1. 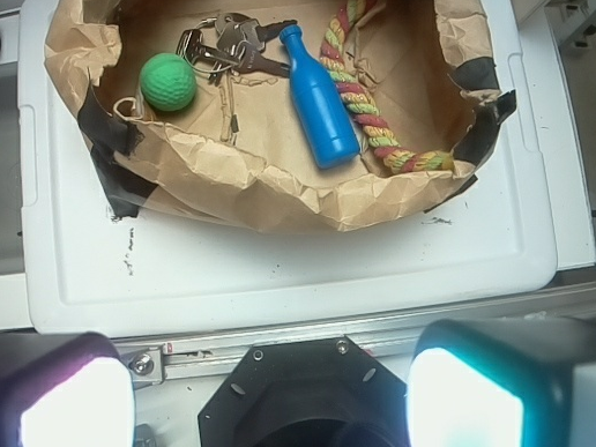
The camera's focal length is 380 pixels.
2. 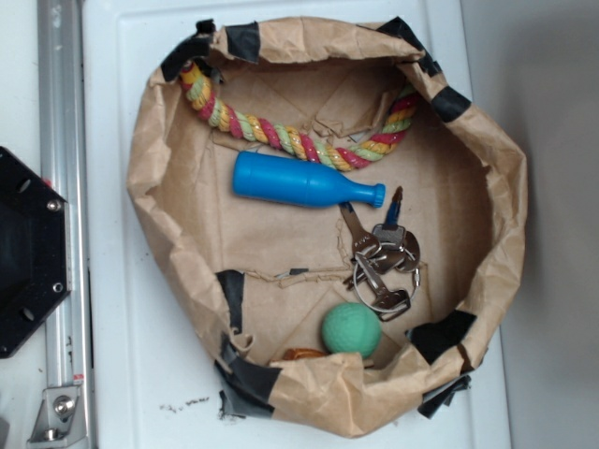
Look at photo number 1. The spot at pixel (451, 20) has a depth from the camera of 20.4 centimeters.
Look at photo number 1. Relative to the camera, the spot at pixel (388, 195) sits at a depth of 20.4 centimeters.
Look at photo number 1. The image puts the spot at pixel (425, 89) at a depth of 29.3 centimeters.
